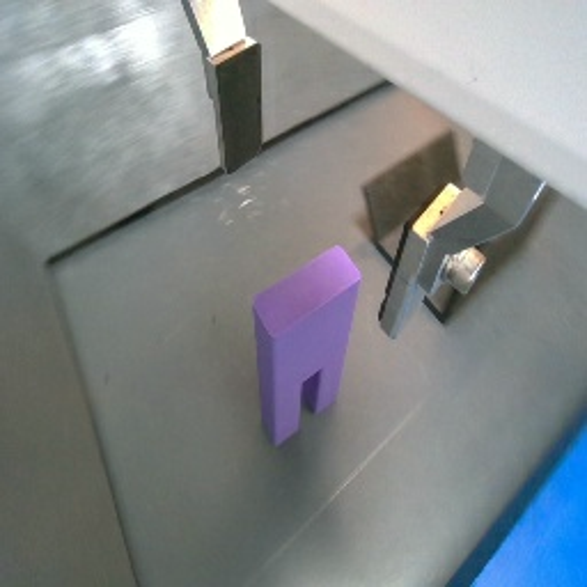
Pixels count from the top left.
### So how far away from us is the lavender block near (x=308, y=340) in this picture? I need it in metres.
approx. 0.182 m

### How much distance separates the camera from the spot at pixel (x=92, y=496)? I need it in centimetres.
approx. 20.8 cm

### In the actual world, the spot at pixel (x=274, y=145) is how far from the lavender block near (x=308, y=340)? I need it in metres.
approx. 0.255 m

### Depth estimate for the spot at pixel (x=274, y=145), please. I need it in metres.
approx. 0.393 m

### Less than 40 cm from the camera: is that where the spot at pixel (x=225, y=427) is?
yes

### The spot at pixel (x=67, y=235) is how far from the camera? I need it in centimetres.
approx. 31.0 cm

